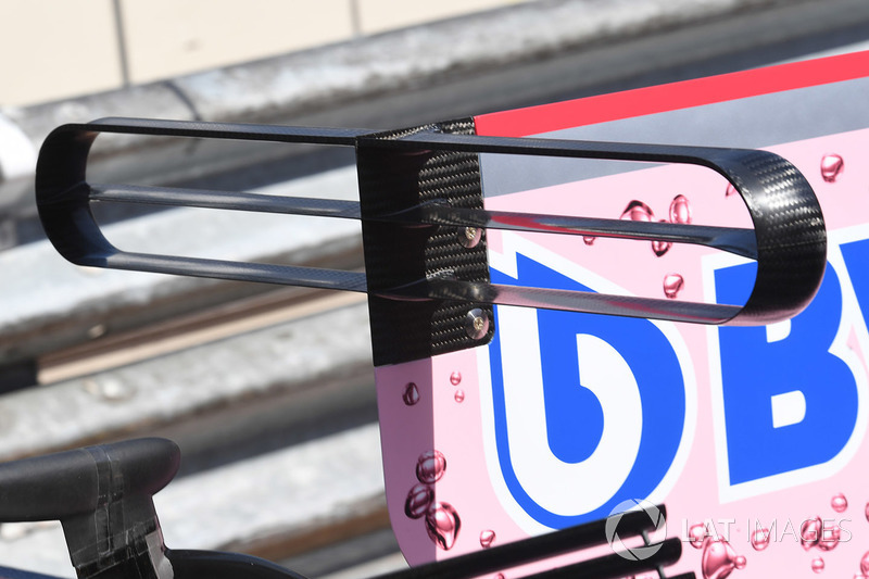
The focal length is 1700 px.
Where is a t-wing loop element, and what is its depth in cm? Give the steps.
Location: (449, 200)
Endpoints: (36, 189), (823, 243)
Apparent span = √((823 - 36)² + (243 - 189)²) = 789 px
Actual span ≈ 43.7 cm
Depth = focal length · actual span / apparent span = 1700 · 43.7 / 789 = 94.2 cm
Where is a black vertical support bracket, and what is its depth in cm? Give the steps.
Location: (419, 244)
Endpoints: (415, 129), (424, 357)
Apparent span = √((424 - 415)² + (357 - 129)²) = 228 px
Actual span ≈ 12.9 cm
Depth = focal length · actual span / apparent span = 1700 · 12.9 / 228 = 96.2 cm
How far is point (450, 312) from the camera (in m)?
0.98
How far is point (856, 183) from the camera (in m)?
1.06
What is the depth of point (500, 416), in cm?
100.1
